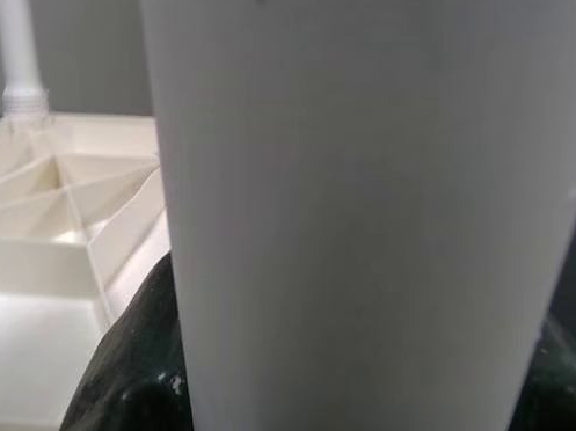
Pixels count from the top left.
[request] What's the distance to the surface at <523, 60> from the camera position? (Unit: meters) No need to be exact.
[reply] ~0.04 m
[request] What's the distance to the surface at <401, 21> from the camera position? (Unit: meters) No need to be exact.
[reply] ~0.04 m
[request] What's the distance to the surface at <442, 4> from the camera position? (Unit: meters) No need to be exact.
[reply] ~0.04 m
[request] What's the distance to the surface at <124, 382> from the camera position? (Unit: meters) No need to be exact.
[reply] ~0.06 m
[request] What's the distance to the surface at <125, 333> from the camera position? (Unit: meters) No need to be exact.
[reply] ~0.06 m
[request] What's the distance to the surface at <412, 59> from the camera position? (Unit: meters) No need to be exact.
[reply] ~0.04 m
